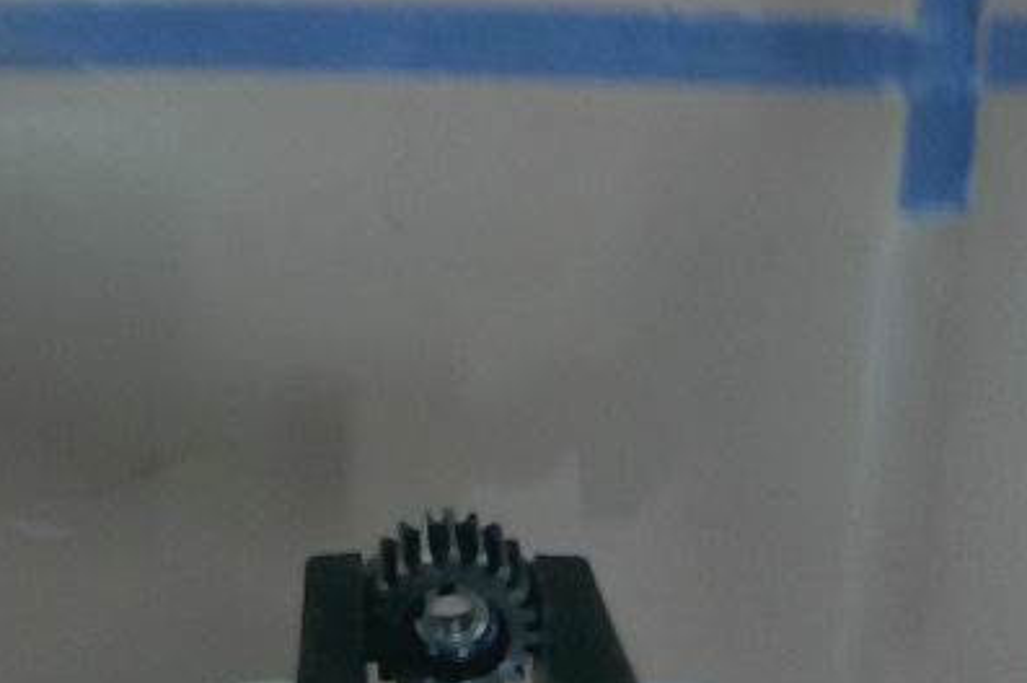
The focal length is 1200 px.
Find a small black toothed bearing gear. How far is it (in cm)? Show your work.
Pixel: (454, 588)
Edges: (371, 612), (537, 603)
Size in pixels = sqrt((537 - 371)**2 + (612 - 603)**2) = 166 px
True size ~ 2.0 cm
Depth = focal length * true size / size in pixels = 1200 * 2.0 / 166 = 14.5 cm
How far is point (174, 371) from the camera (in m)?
0.198
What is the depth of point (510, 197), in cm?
19.2
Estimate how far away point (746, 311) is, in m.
0.195
